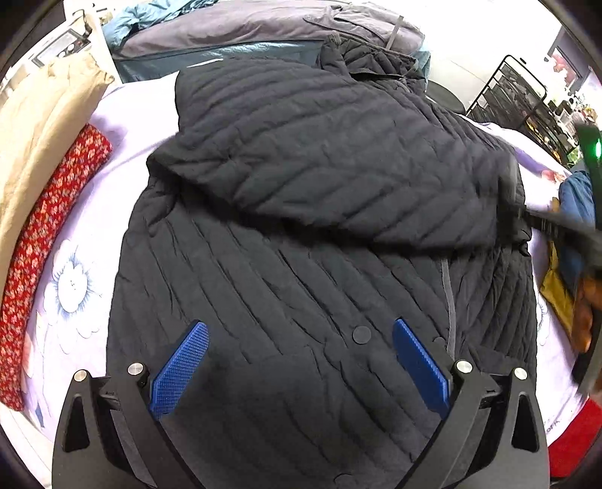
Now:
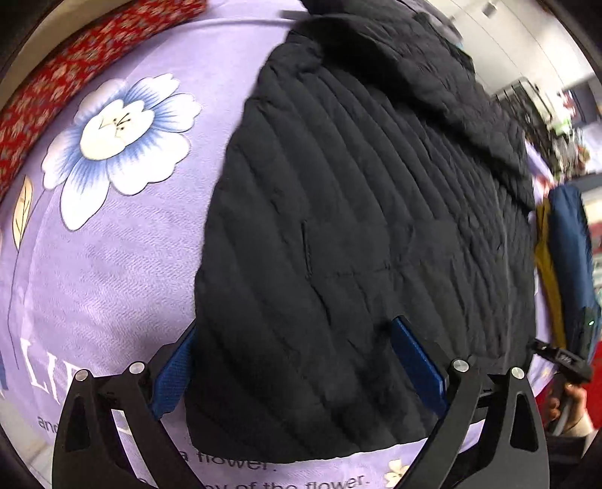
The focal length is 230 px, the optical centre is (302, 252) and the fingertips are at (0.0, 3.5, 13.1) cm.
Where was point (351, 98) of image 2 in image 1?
[192, 234]
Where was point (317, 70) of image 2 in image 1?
[169, 211]
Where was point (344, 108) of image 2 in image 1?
[180, 251]
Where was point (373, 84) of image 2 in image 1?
[216, 206]
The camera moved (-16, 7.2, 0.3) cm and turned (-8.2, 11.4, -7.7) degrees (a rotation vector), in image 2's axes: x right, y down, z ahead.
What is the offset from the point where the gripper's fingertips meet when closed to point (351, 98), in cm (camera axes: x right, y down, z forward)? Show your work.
Match in image 1: (192, 234)
Lens distortion: too large to triangulate
Estimated depth ≈ 15.6 cm
Right of the camera ≈ 4.1 cm
Down from the camera ≈ -12.8 cm
Offset = (right, down, depth) − fingertips = (4.1, -12.8, 15.6) − (0.0, 3.5, 13.1) = (4.1, -16.3, 2.5) cm
Between the fingers? no
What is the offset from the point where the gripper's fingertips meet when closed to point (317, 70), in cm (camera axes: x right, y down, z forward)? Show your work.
Match in image 1: (169, 211)
Lens distortion: too large to triangulate
Estimated depth ≈ 15.3 cm
Right of the camera ≈ 1.4 cm
Down from the camera ≈ -15.8 cm
Offset = (right, down, depth) − fingertips = (1.4, -15.8, 15.3) − (0.0, 3.5, 13.1) = (1.4, -19.3, 2.2) cm
Between the fingers? no
